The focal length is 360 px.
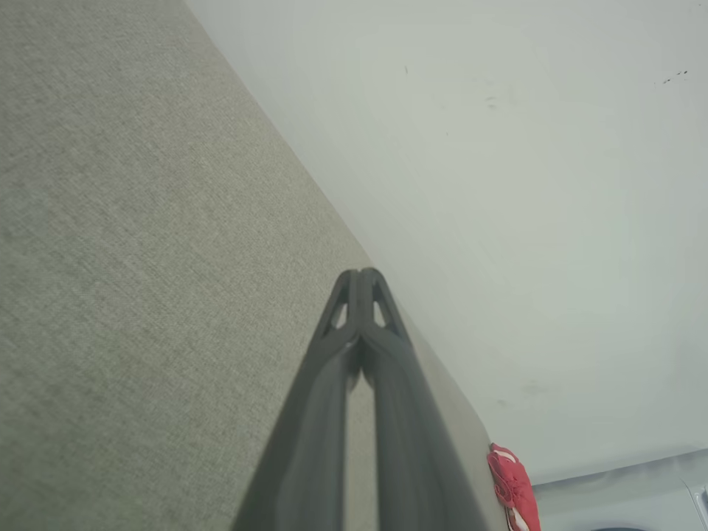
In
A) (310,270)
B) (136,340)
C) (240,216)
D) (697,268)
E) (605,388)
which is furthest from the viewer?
(605,388)

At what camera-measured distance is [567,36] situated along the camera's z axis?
1.580ft

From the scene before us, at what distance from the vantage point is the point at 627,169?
0.58m

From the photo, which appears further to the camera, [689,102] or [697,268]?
[697,268]

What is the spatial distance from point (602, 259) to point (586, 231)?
0.263 feet

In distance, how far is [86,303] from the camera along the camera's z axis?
0.16 meters

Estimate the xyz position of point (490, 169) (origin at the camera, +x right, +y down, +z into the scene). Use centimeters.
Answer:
(23.4, -16.5, 60.5)

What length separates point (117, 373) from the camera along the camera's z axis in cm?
15.8

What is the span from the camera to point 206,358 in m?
0.20

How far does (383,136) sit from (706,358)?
0.93 metres

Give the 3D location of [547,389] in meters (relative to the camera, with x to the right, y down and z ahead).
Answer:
(0.497, 0.320, 0.905)

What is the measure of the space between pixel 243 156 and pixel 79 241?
0.523 ft

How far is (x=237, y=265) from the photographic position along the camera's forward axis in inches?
9.40

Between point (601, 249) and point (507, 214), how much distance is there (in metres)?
0.21

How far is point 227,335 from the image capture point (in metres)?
0.21

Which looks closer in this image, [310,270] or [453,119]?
[310,270]

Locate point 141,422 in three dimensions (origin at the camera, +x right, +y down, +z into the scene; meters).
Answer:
(-0.090, 0.067, 0.159)

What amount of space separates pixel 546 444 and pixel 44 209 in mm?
1267

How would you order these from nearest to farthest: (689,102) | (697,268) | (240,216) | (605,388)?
(240,216) < (689,102) < (697,268) < (605,388)

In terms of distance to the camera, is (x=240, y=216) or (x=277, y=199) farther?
(x=277, y=199)

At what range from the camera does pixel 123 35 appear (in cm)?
23.5

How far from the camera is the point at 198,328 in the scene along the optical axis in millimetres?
198

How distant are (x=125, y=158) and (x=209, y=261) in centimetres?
7.0
